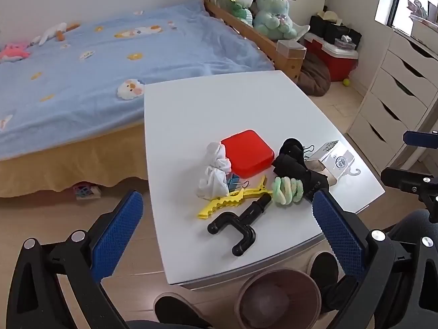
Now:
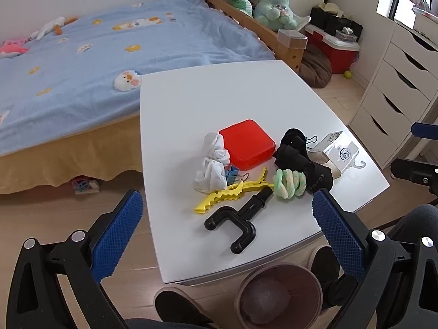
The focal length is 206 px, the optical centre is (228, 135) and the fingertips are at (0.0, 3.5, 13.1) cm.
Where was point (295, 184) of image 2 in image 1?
[293, 191]
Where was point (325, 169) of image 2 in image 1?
[321, 177]
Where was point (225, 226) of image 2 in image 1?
[227, 231]
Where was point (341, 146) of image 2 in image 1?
[337, 155]
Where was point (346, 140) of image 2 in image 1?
[342, 149]
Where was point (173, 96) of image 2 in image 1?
[176, 106]
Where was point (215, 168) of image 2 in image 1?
[218, 176]
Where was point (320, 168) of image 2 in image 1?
[317, 176]
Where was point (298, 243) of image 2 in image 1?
[298, 246]
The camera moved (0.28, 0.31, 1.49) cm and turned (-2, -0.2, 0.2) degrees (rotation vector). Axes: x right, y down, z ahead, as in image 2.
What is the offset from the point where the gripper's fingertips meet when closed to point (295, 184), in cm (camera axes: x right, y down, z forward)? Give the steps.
Same point in image 1: (293, 191)
Lens distortion: small
With the camera's turn undone = (293, 191) rotated by (2, 0.2, -0.2) degrees = (293, 183)
Parallax in x = 293 - 295 = -2 px, too small to triangulate
Depth ~ 22.0 cm
Right of the camera ~ 7.6 cm
Down from the camera ~ 5.5 cm
From the fingertips = (right, down, depth) - fingertips = (7.6, 5.5, 22.0) - (0.0, 3.5, 13.1) = (7.6, 2.0, 8.9) cm
Between the fingers? no
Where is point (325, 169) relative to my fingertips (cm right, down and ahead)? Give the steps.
Same point in image 1: (321, 177)
Lens distortion: too large to triangulate
Depth ~ 22.7 cm
Right of the camera ~ 11.8 cm
Down from the camera ~ 4.2 cm
From the fingertips = (right, down, depth) - fingertips = (11.8, 4.2, 22.7) - (0.0, 3.5, 13.1) = (11.8, 0.7, 9.6) cm
Between the fingers? no
